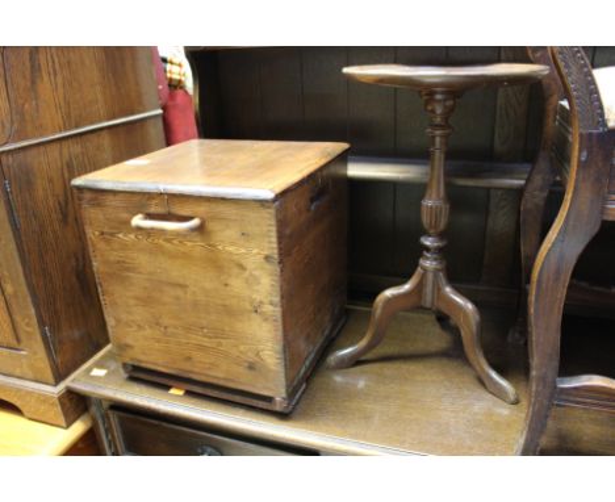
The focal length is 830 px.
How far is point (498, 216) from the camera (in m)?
1.57
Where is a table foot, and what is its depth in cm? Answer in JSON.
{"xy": [472, 338], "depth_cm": 135.3}
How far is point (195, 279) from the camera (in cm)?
126.2
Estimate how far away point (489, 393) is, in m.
1.37
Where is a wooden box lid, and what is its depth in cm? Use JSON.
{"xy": [217, 168], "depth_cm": 128.7}
